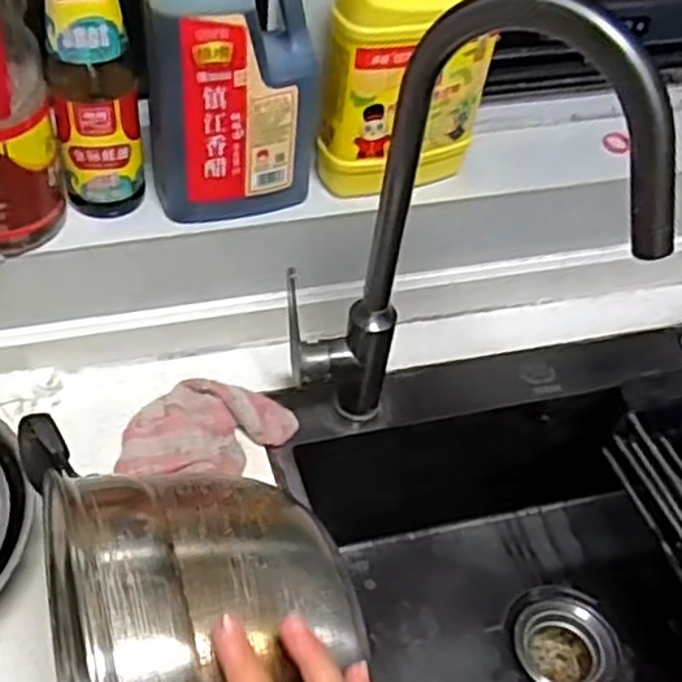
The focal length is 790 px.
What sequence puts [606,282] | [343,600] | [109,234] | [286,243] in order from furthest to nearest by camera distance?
[606,282] → [286,243] → [109,234] → [343,600]

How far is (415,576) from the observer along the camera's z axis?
0.861m

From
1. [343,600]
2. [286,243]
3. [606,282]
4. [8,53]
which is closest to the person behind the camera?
[343,600]

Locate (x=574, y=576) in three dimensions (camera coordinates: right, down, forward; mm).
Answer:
(285, 290, 982)

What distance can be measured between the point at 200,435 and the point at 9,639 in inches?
8.84

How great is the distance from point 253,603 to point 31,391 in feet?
1.331

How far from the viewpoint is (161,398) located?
71.4 cm

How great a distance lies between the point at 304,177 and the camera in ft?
2.416

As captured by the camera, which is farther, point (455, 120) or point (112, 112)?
point (455, 120)

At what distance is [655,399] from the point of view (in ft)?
2.631

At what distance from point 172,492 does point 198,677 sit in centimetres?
10.4

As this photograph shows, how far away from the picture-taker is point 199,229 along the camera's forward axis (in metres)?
0.719

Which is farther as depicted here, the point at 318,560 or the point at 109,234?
the point at 109,234

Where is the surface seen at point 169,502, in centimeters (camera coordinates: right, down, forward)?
(-9.1, 8.6, 40.8)

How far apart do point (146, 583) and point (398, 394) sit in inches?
17.99

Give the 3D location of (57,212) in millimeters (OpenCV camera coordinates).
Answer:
(-247, -112, 682)

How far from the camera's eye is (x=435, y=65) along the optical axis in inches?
20.25

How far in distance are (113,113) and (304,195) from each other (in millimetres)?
187

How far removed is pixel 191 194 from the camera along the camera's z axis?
688 mm

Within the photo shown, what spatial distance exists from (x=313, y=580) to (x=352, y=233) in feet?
1.415

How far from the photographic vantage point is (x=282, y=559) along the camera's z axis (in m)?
0.401

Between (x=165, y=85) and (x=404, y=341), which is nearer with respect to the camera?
(x=165, y=85)

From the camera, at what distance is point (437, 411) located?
0.794 metres
